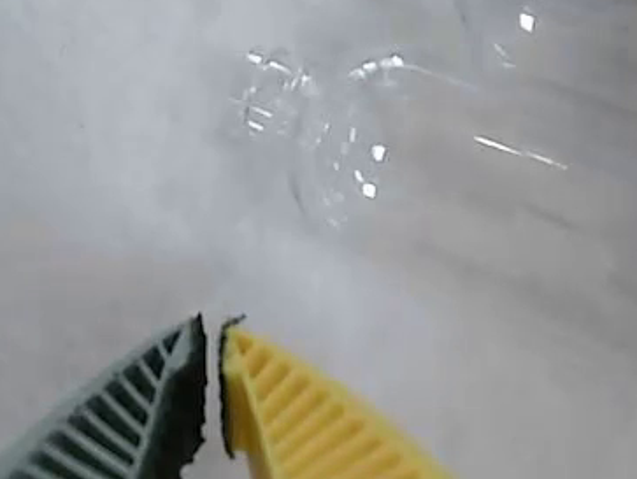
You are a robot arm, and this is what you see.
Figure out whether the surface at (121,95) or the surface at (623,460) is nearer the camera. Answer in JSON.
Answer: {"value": "surface at (623,460)"}
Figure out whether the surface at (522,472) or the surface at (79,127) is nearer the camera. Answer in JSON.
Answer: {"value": "surface at (522,472)"}
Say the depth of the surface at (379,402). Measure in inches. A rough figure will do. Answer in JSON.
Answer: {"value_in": 6}
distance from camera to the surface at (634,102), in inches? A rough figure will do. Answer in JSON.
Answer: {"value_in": 6}
